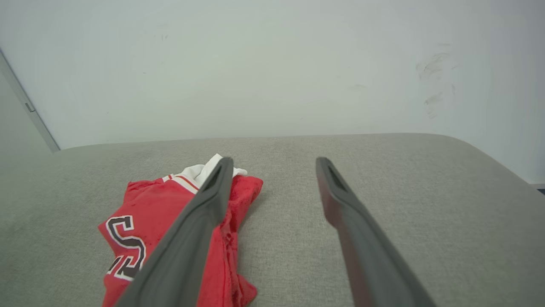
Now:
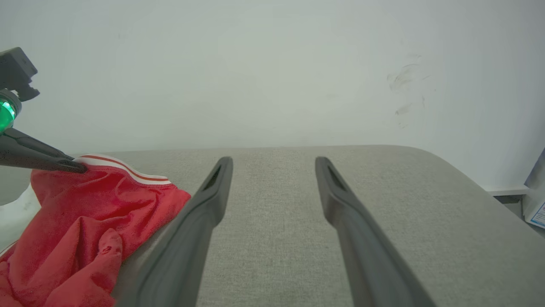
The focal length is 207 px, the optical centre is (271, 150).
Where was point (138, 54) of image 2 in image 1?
[179, 53]
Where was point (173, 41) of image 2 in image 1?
[210, 40]
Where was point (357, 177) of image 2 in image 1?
[386, 160]
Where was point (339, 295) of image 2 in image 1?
hidden
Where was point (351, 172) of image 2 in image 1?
[380, 155]
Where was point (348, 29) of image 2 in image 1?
[376, 20]
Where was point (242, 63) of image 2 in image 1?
[273, 58]
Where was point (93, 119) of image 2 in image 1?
[138, 113]
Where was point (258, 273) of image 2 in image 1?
[300, 233]
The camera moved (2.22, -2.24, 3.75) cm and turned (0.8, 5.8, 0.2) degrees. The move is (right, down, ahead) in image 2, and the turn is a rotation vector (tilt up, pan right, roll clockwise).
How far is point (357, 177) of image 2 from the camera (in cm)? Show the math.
Same point in image 1: (386, 160)
Lens distortion: small
Corrected for the turn = (386, 160) rotated by (-0.8, -5.8, -0.2) degrees = (360, 162)
Parallax in y = 162 − 177 = -15 px
Pixels from centre = 162 − 150 = 12 px
Depth = (focal length × move down − pixels from centre × move ahead) ÷ parallax = (207 × (-2.24) − 12 × 3.75) ÷ (-15) = (-463.68 − 45) ÷ (-15) = -508.68 ÷ (-15) = 33.9 cm
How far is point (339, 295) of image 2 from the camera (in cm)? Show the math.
Same point in image 1: hidden, so can't triangulate
Depth by eye ≈ 18.3 cm
